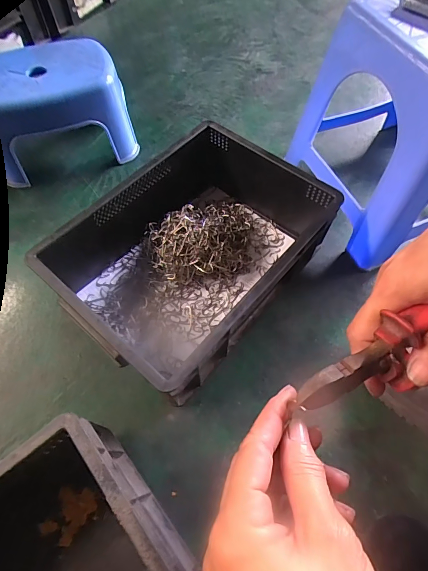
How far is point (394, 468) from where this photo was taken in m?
0.40

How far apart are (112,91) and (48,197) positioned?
8.26 inches

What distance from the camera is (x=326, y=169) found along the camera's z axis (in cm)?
53.7

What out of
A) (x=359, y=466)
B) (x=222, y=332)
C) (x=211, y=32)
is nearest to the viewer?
(x=222, y=332)

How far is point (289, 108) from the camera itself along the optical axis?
2.407 feet

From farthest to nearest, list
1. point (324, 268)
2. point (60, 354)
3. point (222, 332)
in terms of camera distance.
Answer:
point (324, 268) > point (60, 354) > point (222, 332)

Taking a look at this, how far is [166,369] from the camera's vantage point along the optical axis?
0.45 metres

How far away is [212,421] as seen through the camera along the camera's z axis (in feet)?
1.40

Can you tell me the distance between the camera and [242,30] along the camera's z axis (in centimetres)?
88.5

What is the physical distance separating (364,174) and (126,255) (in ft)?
1.48

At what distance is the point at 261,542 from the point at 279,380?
30.9 centimetres

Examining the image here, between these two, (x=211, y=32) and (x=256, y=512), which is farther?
(x=211, y=32)

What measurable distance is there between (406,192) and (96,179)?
0.49 metres

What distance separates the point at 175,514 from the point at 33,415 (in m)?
0.21

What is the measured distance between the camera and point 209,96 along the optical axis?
29.49 inches

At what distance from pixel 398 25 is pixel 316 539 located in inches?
19.46

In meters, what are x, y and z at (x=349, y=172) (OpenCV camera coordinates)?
(0.248, -0.207, 0.631)

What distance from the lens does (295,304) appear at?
1.632 feet

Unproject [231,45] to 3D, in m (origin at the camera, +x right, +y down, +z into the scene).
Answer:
(0.043, -0.599, 0.858)

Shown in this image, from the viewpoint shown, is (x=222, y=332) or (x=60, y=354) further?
(x=60, y=354)

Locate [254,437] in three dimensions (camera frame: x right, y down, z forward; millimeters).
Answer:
(20, 75, 169)

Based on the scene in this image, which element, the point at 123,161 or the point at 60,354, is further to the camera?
the point at 123,161

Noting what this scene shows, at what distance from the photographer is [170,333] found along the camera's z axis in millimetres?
477
